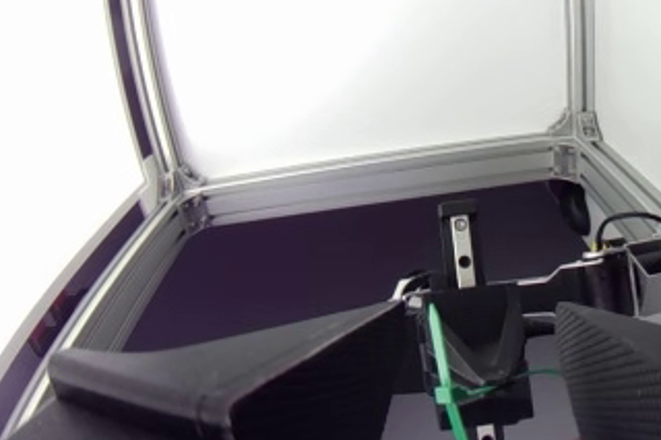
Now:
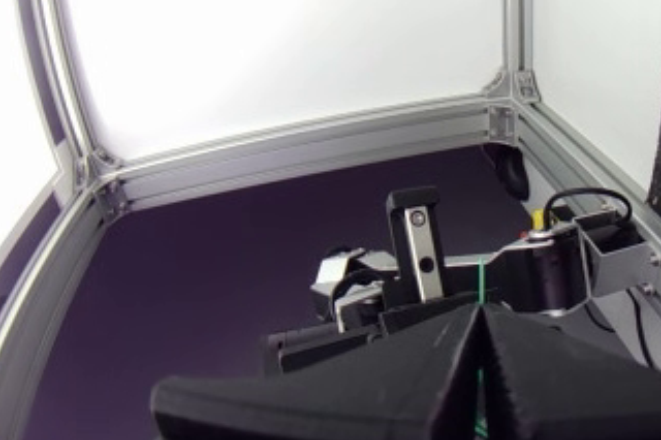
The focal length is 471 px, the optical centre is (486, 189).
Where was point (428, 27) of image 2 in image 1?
[498, 70]
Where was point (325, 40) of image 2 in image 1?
[403, 78]
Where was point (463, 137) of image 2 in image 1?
[529, 173]
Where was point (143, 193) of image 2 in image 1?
[224, 209]
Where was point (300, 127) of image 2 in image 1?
[378, 157]
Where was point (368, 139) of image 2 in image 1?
[441, 171]
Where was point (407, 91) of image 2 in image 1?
[478, 129]
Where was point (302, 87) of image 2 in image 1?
[381, 121]
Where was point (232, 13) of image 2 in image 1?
[317, 50]
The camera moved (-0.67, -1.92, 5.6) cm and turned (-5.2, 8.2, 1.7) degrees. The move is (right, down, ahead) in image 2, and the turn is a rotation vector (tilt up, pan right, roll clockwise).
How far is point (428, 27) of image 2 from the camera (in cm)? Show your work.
Same point in image 1: (498, 70)
Lens distortion: too large to triangulate
Depth by eye ≈ 70.2 cm
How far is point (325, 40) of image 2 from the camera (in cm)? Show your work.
Same point in image 1: (403, 78)
Lens distortion: too large to triangulate
Depth by eye ≈ 66.2 cm
